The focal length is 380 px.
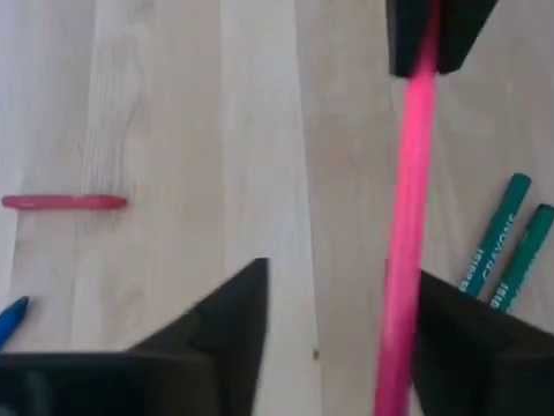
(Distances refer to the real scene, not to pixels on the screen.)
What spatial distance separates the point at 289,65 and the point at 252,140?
0.158 feet

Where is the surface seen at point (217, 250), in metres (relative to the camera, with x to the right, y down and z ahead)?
(-0.031, 0.022, 0.199)

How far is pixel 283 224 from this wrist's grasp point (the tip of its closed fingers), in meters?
0.085

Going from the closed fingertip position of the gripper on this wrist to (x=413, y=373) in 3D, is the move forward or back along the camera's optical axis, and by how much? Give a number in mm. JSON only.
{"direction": "back", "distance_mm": 23}

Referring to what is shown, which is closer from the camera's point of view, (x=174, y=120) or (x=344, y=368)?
(x=344, y=368)

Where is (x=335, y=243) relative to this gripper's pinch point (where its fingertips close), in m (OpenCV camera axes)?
(0.013, -0.003, 0.073)

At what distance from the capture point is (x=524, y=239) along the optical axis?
0.156 m

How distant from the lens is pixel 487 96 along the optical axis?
0.580 ft

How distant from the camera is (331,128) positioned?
19.6 centimetres

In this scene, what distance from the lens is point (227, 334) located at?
0.064m

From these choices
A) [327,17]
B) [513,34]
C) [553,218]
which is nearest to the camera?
[553,218]

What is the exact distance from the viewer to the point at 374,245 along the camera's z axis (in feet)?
0.579

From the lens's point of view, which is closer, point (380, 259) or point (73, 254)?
point (380, 259)

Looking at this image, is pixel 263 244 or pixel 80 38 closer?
pixel 263 244

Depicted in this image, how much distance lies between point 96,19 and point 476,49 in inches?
9.57

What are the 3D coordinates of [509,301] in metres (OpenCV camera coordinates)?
(0.099, 0.039, 0.153)

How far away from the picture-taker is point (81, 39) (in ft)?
0.858

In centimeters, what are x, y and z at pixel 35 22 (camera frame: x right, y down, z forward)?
(-17.5, -13.5, 27.8)

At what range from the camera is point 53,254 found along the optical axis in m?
0.228

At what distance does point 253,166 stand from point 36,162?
150 millimetres

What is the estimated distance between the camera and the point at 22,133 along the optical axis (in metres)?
0.257

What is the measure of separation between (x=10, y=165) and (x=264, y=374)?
0.215m

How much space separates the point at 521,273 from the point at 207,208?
0.154m

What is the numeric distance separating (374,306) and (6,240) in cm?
22.8

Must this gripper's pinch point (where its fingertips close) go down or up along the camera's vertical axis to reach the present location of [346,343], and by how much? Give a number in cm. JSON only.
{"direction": "down", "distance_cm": 4.3}

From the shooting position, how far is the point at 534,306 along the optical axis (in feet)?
0.499

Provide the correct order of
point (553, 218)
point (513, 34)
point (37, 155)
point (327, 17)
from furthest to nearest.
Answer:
1. point (37, 155)
2. point (327, 17)
3. point (513, 34)
4. point (553, 218)
